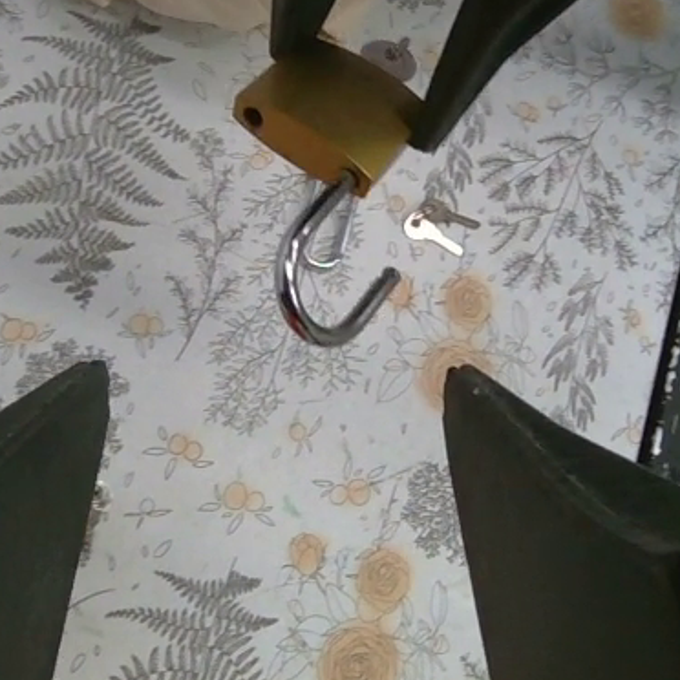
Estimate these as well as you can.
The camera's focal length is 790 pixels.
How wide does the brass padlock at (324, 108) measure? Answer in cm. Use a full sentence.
The width of the brass padlock at (324, 108) is 3.6 centimeters.
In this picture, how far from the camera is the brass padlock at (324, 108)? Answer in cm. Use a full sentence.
The distance from the camera to the brass padlock at (324, 108) is 17.8 centimeters.
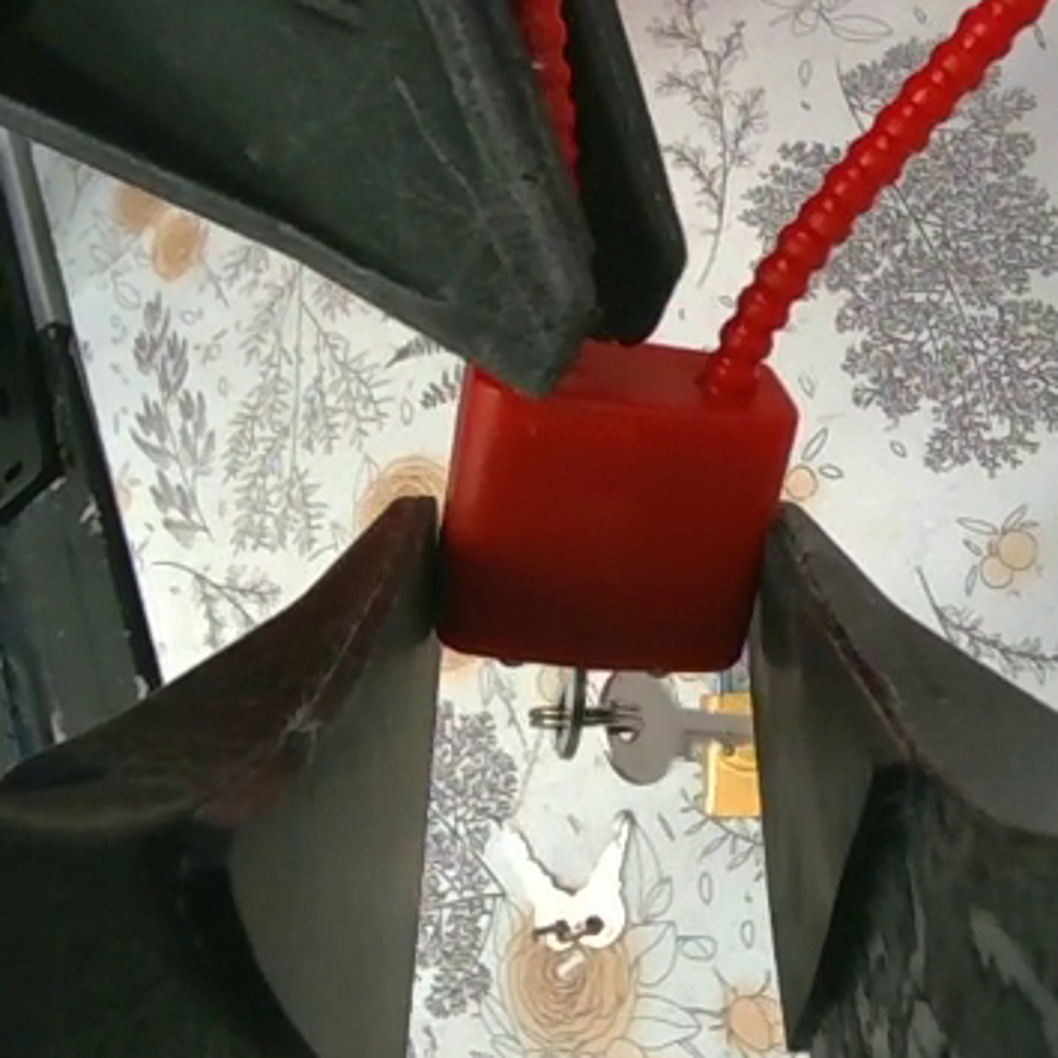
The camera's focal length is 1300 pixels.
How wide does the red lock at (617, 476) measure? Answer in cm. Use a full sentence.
The width of the red lock at (617, 476) is 3.3 centimeters.
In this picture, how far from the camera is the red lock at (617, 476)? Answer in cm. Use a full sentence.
The distance from the camera to the red lock at (617, 476) is 13.0 centimeters.
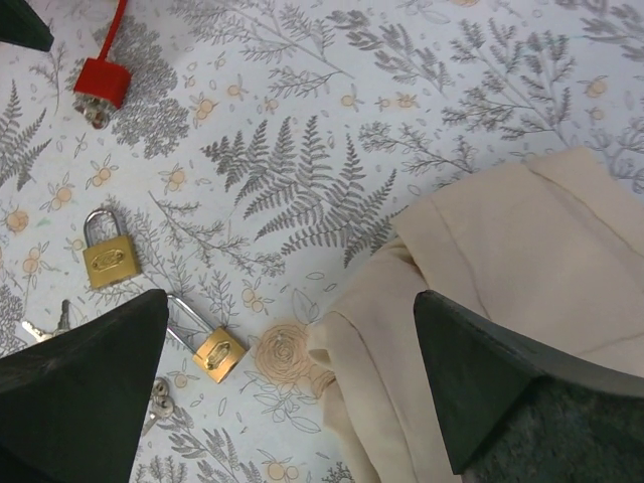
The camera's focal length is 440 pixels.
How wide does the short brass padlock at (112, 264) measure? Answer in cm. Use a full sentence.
The width of the short brass padlock at (112, 264) is 3.8 centimeters.
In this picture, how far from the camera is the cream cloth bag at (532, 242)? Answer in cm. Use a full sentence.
The distance from the camera to the cream cloth bag at (532, 242) is 24.4 centimeters.
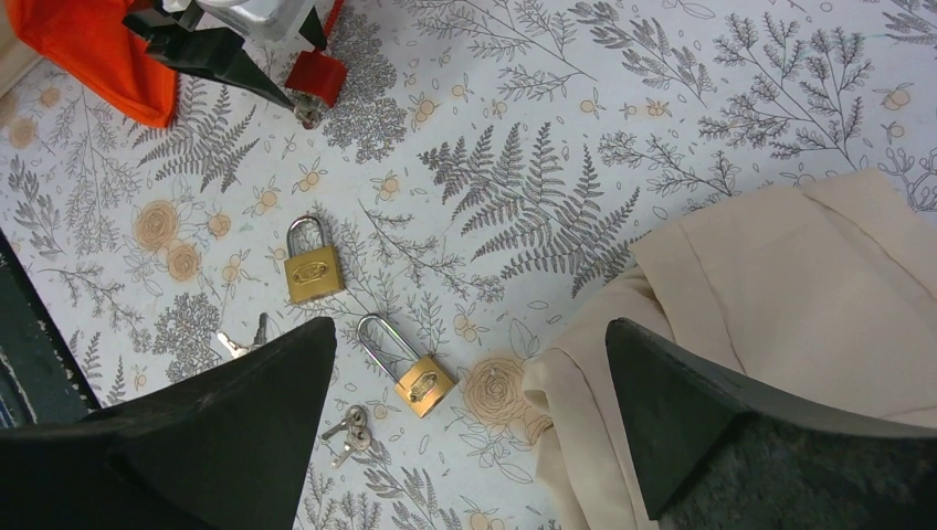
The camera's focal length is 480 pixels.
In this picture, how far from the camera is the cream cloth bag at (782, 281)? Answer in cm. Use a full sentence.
The distance from the camera to the cream cloth bag at (782, 281) is 22.3 centimeters.
